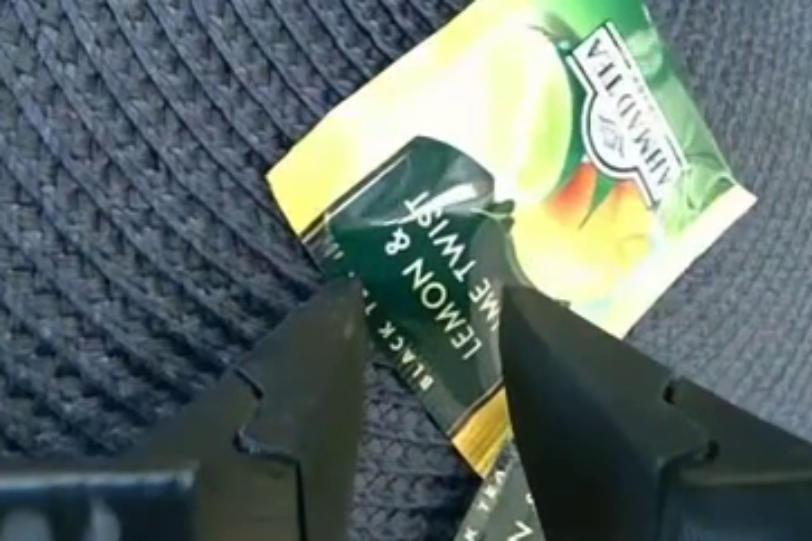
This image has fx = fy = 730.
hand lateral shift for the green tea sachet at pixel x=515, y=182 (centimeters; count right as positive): 1.3
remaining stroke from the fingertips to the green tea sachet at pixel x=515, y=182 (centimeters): 1.0
